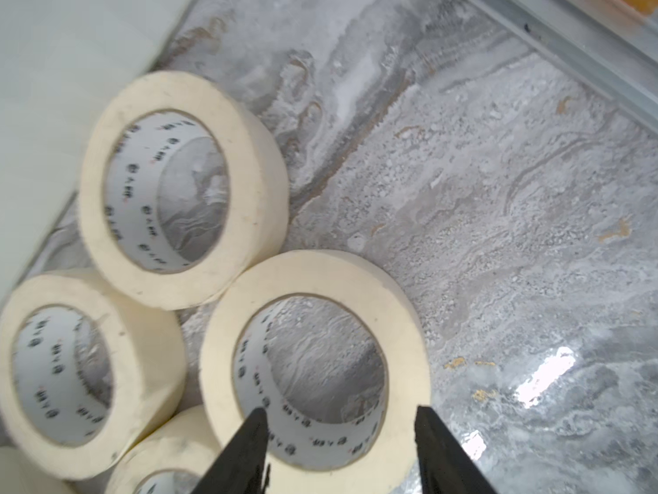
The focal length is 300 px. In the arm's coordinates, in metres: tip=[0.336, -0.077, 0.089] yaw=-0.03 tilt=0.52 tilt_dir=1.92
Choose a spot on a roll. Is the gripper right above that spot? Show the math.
Roll: pixel (315, 277)
Going straight down, the gripper lands at: (374, 354)
Gap right in the image ≈ -0.023 m
Gap up in the image ≈ 0.042 m
Image right, in the arm's axes = (cos(yaw), sin(yaw)) = (cos(-0.03), sin(-0.03)) = (1.000, -0.030)
Image up, in the arm's axes = (-sin(yaw), cos(yaw)) = (0.030, 1.000)
Move = gap right · image right + gap up · image up = -0.023 · (1.000, -0.030) + 0.042 · (0.030, 1.000) = (-0.022, 0.043) m
Goal = tip + move = (0.336, -0.077) + (-0.022, 0.043) = (0.314, -0.034) m
Distance to move = √((-0.022)² + 0.043²) = 0.048 m
Lined up (within 0.02 m)? 0.048 ≥ 0.02, so no
